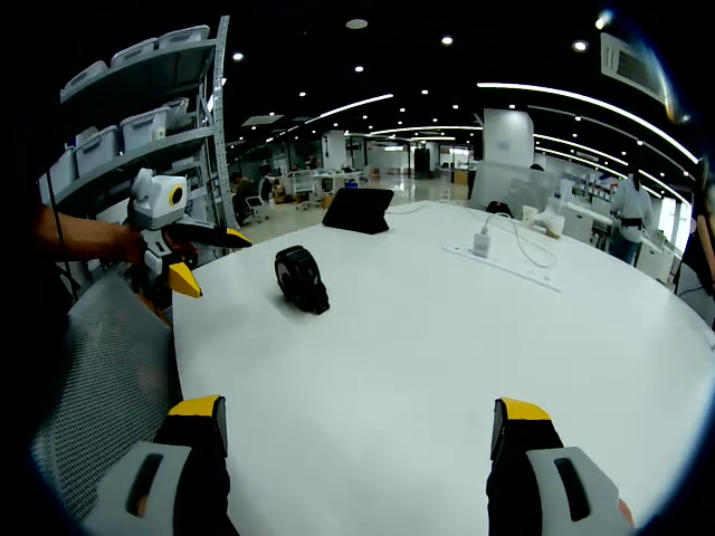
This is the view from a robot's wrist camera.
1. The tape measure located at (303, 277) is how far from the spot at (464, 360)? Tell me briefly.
Best guess: 23.7 centimeters.
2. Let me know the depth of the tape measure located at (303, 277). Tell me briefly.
Close to 32.7 centimeters.
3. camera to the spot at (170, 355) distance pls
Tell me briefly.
Estimated at 28.2 centimeters.
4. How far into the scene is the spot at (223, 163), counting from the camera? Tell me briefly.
Depth: 83.4 centimeters.
